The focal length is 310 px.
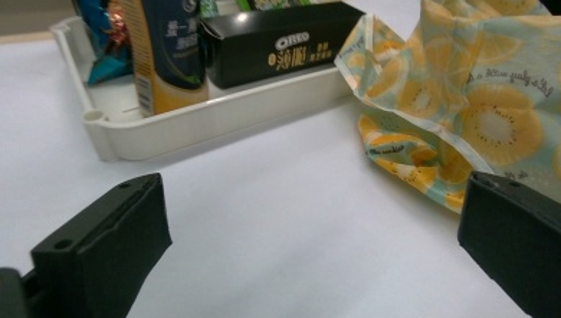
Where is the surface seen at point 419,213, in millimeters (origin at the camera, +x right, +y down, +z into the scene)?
(102, 40, 227)

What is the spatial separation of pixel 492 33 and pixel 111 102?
303 millimetres

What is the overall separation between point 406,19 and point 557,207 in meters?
0.556

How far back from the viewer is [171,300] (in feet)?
0.552

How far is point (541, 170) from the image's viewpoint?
0.187 meters

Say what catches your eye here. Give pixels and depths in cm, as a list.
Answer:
- bag [495, 100]: 19.7 cm

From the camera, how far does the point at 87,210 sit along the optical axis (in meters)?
0.071

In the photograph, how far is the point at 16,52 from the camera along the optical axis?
33.7 centimetres

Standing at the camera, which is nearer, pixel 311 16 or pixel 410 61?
pixel 410 61

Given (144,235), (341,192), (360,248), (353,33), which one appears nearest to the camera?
(144,235)

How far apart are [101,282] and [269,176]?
179 millimetres

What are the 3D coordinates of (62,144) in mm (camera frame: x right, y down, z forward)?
(-172, -11, 245)

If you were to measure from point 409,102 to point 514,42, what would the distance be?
75 millimetres

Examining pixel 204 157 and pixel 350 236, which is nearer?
pixel 350 236

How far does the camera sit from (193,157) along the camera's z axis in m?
0.247

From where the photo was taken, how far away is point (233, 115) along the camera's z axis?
0.259 meters

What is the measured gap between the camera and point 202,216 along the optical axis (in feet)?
0.685

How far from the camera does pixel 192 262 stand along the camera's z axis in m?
0.185
